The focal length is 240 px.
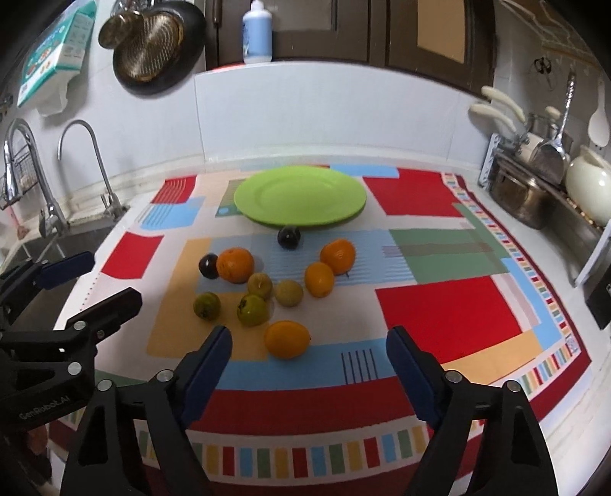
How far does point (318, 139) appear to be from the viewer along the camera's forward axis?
0.455 meters

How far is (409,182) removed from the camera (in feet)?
1.502

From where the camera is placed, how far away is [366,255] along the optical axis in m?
0.292

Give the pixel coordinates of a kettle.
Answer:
(590,186)

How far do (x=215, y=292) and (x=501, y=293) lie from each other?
0.365 meters

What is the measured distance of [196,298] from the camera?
214 millimetres

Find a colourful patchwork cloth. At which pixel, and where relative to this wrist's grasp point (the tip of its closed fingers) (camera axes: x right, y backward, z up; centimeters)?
[438,312], offset (14.1, -9.6, -1.8)

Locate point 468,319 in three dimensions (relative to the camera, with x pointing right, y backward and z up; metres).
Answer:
(0.180, -0.215, -0.065)

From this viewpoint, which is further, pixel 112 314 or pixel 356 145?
pixel 356 145

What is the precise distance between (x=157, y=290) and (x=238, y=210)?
0.188 metres

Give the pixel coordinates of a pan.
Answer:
(156, 41)

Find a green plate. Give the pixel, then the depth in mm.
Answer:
(300, 196), 393 mm

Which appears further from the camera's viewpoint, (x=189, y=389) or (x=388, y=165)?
(x=388, y=165)

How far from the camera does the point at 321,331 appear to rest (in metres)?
0.213

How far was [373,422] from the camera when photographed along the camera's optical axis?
0.487ft

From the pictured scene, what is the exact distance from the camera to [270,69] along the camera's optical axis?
33.7 cm

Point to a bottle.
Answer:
(257, 32)

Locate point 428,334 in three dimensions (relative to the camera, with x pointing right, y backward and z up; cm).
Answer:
(12.0, -20.6, -7.2)

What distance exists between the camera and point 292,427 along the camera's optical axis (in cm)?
14.7

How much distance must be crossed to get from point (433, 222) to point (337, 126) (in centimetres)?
27.8

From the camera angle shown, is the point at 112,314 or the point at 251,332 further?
the point at 251,332

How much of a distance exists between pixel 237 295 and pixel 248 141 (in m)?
0.358
